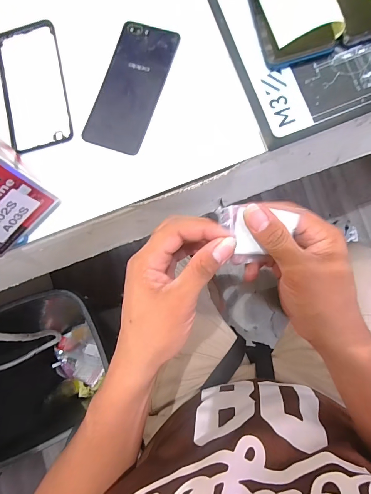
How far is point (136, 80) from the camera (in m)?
0.34
